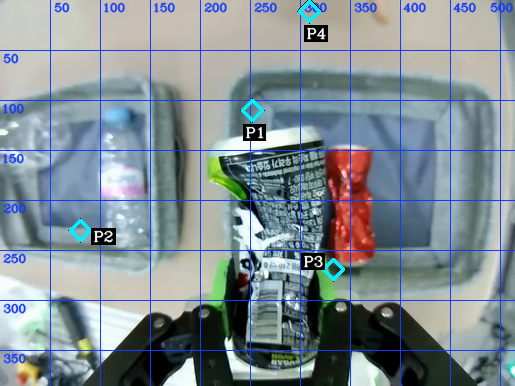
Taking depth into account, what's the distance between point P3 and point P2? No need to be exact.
36 cm
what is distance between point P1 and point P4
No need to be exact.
15 cm
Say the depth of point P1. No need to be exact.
32 cm
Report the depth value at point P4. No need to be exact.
31 cm
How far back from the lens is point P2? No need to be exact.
38 cm
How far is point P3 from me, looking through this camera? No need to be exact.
32 cm
